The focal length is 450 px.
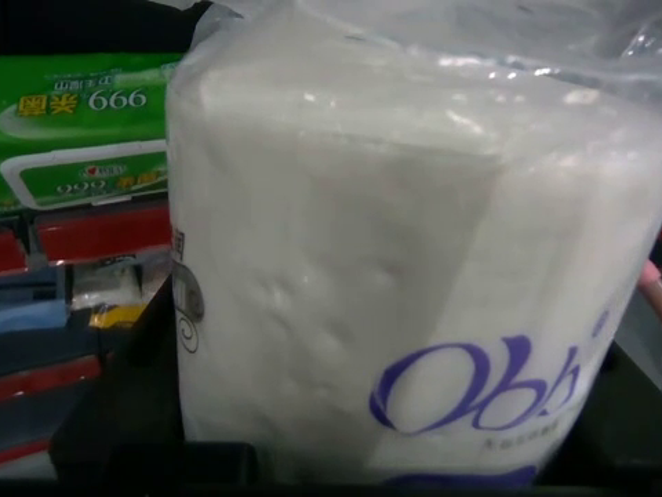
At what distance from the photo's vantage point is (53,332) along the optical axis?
2.252 feet

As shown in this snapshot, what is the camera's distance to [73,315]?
699 mm

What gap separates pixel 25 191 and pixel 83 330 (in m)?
0.482

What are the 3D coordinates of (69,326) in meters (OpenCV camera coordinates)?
(-0.410, 0.123, 0.696)

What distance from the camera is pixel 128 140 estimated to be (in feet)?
0.938

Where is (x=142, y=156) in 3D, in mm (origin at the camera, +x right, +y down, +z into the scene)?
(-127, -62, 300)

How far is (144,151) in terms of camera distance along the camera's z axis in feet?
0.975

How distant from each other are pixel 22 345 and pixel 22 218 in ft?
1.468

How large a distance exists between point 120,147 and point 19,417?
0.990 metres

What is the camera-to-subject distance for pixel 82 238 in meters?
0.353

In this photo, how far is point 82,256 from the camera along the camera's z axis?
364mm

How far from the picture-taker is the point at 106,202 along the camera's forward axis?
34.0cm

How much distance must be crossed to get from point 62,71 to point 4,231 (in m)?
0.133

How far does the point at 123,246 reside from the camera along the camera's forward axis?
374 millimetres

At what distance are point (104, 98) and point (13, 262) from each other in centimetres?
16.5

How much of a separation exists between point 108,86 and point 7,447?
102.5 centimetres

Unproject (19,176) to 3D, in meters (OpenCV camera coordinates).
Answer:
(-0.194, -0.045, 0.275)

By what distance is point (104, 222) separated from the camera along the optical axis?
353mm
